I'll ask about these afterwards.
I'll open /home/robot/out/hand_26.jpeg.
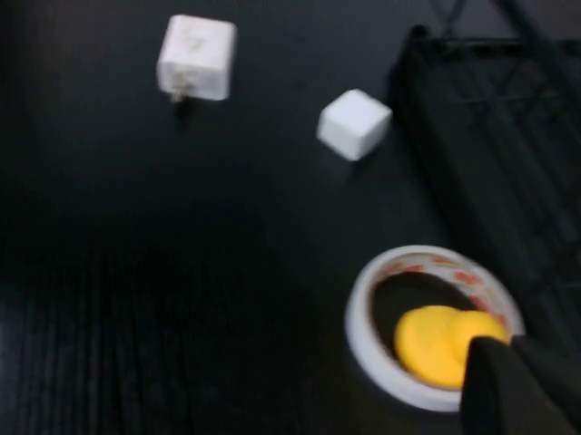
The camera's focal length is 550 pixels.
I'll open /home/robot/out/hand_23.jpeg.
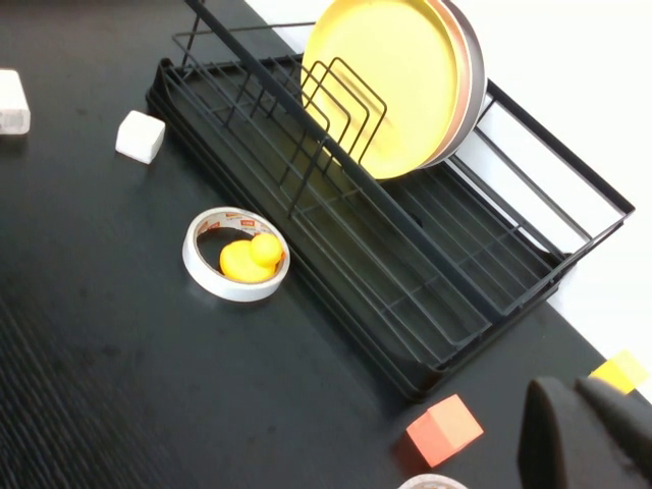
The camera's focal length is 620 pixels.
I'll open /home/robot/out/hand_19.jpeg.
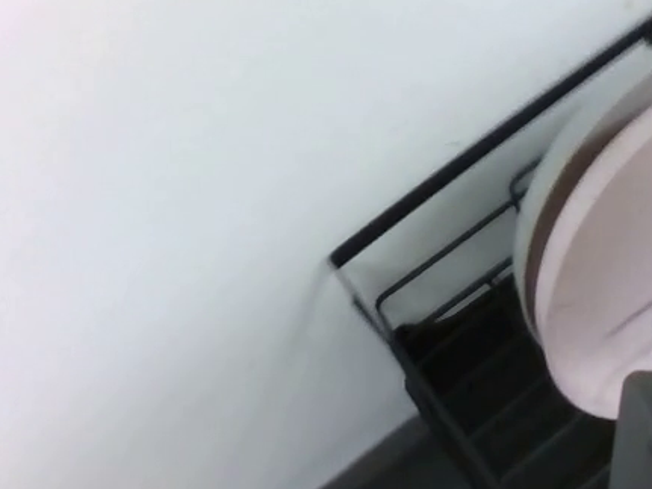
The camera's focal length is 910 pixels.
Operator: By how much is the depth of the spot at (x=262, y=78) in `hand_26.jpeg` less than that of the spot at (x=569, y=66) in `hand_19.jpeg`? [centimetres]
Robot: 8.1 centimeters
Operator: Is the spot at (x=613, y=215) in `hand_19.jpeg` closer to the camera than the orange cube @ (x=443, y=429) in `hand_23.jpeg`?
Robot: yes
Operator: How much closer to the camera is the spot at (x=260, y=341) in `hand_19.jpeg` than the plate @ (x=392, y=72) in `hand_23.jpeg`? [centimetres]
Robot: 14.3 centimeters
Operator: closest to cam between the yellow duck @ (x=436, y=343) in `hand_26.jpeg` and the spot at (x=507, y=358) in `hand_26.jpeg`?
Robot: the spot at (x=507, y=358) in `hand_26.jpeg`
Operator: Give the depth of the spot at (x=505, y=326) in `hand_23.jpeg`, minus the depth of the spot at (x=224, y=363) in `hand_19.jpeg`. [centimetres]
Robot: 11.6 centimeters
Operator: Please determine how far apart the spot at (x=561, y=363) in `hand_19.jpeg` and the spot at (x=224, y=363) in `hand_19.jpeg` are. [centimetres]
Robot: 19.0 centimeters
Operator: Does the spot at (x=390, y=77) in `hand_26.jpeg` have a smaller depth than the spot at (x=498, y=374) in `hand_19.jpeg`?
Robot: yes
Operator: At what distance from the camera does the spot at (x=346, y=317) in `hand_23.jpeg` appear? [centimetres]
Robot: 55.7 centimeters
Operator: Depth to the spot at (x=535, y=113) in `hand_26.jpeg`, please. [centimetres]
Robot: 42.7 centimeters
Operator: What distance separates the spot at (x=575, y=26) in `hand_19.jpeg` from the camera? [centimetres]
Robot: 48.5 centimeters
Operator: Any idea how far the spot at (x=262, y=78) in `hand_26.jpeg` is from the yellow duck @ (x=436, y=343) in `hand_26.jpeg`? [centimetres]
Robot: 24.0 centimeters
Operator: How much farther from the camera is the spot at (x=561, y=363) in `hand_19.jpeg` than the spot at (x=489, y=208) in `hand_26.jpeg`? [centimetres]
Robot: 6.4 centimeters
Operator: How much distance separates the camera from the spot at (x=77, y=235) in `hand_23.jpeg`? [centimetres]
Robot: 50.2 centimeters
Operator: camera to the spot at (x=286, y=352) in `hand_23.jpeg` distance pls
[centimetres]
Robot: 51.5 centimeters
